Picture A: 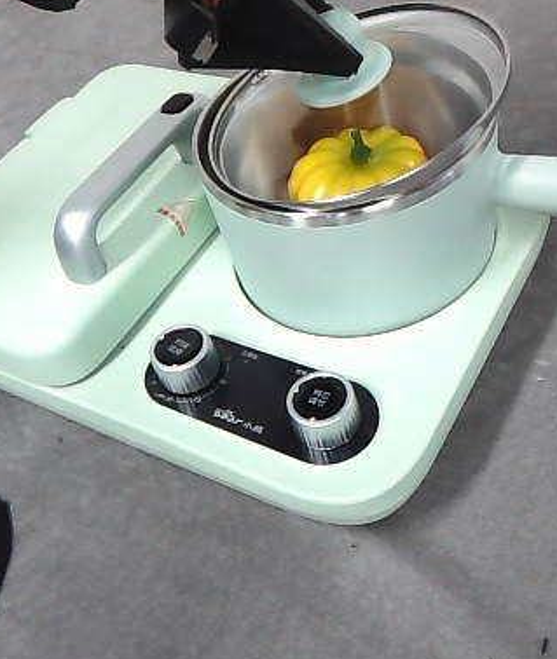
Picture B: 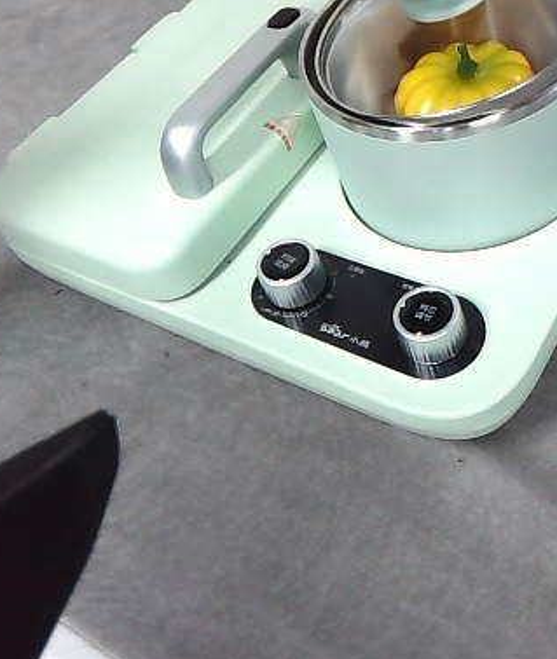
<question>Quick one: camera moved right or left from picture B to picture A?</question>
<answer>right</answer>
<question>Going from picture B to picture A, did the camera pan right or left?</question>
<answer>right</answer>
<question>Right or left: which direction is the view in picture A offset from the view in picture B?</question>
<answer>right</answer>
